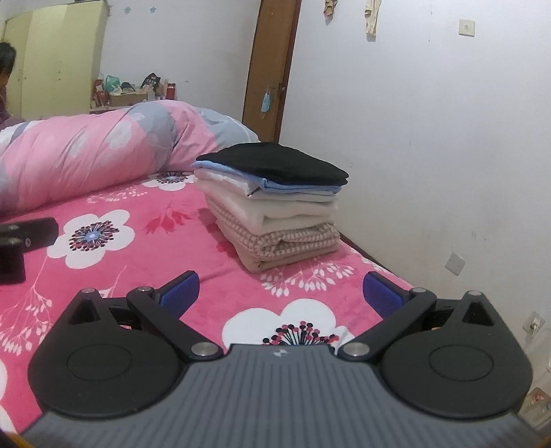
Question: Tell me the distance between the camera and the surface at x=211, y=97. Use cm. Leave out the unit.
Answer: 250

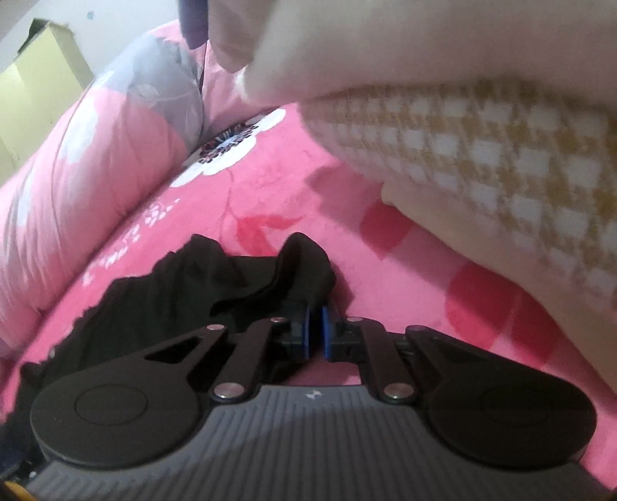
Question: Tell me the distance between the camera and the surface at x=85, y=297. Use cm. Leave out the unit.
Answer: 30

